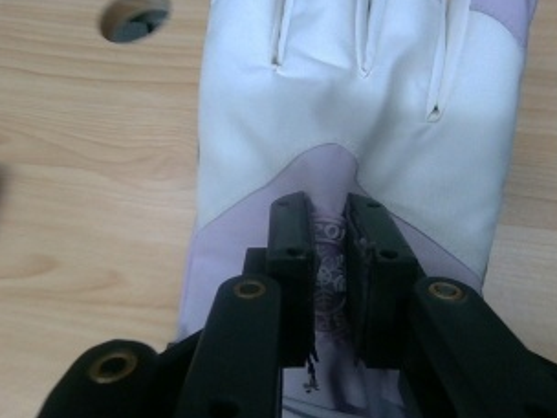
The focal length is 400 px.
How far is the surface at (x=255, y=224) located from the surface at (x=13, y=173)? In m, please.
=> Straight line: 0.170 m.
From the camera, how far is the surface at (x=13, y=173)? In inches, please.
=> Looks like 8.7 in.
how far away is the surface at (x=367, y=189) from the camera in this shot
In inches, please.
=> I'd say 5.1 in.
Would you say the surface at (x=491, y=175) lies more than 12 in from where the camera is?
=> No.
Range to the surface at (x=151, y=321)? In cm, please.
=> 17.3 cm, roughly.
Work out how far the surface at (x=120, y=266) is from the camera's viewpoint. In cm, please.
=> 18.6 cm from the camera.
